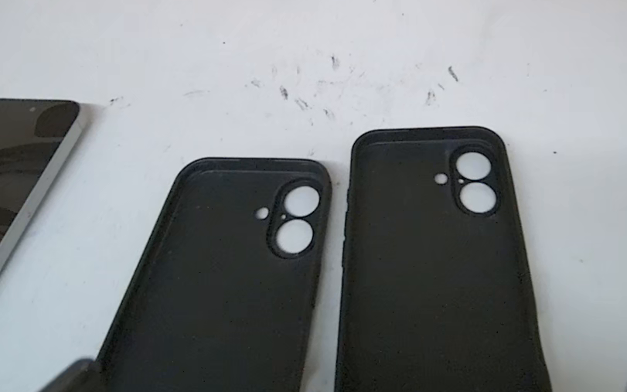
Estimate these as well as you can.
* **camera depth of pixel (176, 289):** 23 cm.
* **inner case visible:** Yes.
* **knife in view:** No.
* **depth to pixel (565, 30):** 30 cm.
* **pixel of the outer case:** (440, 325)
